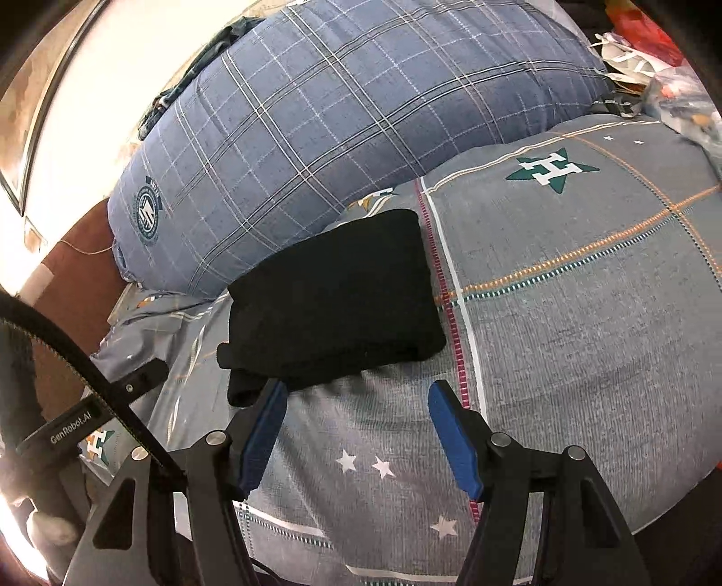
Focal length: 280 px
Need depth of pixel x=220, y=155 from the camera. 0.416m
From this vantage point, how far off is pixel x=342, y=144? 0.386m
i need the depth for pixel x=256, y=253 0.521m
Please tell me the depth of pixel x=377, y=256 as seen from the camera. 0.203m
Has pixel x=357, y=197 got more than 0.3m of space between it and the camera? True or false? True
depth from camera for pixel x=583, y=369 0.117m
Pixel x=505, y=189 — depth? 0.228m
